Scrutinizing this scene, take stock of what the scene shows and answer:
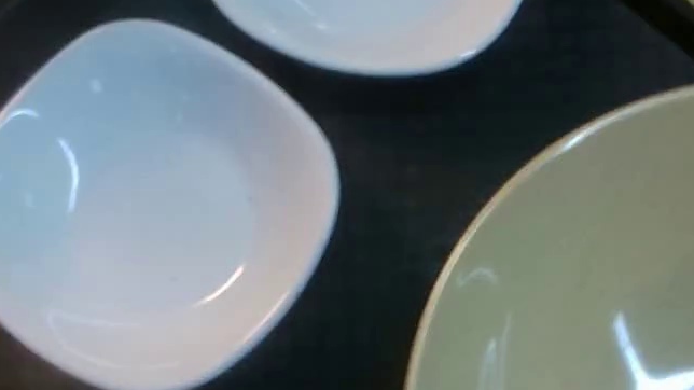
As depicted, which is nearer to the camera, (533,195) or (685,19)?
(533,195)

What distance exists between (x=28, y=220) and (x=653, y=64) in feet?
0.810

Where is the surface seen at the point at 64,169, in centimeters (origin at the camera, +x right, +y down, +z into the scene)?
(-10.8, -0.9, 38.5)

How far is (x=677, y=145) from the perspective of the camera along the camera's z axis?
295 mm

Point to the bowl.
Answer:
(618, 234)

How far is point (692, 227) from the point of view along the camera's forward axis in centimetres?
31.3

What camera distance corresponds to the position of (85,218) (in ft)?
1.251

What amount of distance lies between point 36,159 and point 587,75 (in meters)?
0.213

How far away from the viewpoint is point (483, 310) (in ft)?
1.007

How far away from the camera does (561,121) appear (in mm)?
378

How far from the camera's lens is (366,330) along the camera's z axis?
0.362m

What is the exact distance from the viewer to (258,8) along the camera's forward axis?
39.0 centimetres

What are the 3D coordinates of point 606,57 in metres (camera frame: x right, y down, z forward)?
(0.101, -0.054, 0.383)

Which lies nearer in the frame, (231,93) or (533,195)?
(533,195)

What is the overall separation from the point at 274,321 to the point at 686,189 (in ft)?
0.481

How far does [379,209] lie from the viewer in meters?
0.375

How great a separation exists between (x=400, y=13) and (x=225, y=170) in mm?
91

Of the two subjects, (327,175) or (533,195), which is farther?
(327,175)
